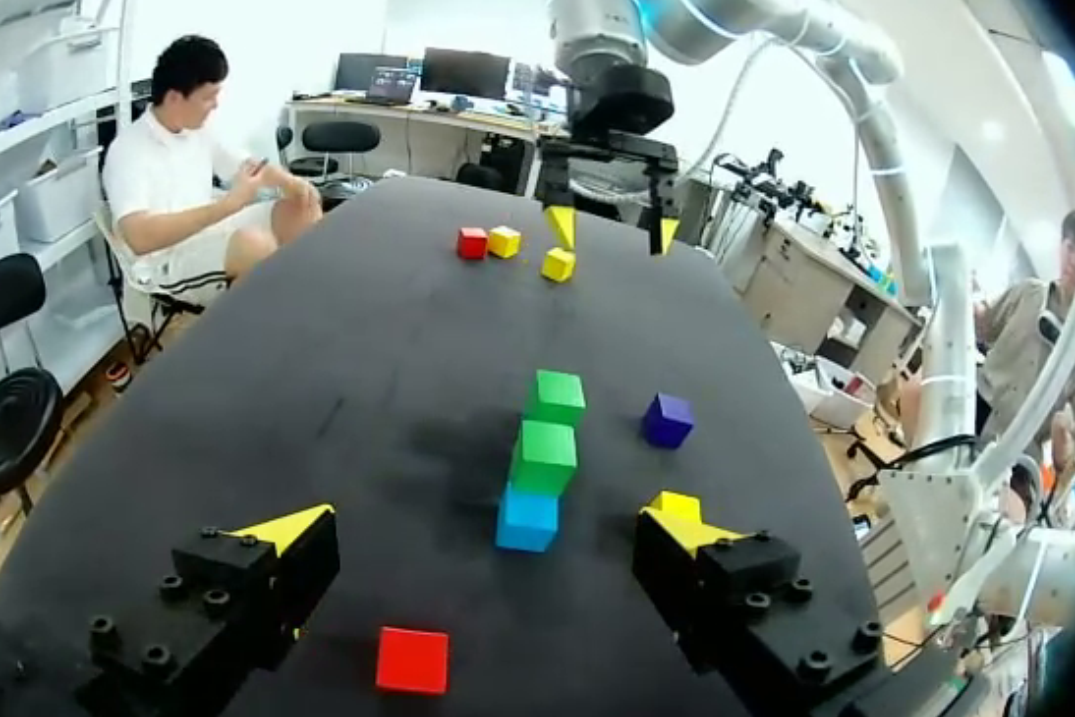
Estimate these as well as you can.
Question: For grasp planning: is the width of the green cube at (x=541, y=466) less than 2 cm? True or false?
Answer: False

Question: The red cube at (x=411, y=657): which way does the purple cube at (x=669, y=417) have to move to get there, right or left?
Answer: Left

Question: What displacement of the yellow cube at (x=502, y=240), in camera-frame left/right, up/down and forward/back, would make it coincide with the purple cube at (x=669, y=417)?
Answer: Right by 12.4 cm, down by 20.3 cm, back by 22.1 cm

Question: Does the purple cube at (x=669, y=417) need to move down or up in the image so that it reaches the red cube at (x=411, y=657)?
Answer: Down

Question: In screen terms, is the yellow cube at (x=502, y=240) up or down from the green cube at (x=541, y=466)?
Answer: Up

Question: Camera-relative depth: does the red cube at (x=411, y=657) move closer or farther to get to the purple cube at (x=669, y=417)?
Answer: Farther

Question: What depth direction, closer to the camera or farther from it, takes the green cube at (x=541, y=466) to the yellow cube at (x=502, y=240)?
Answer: Farther

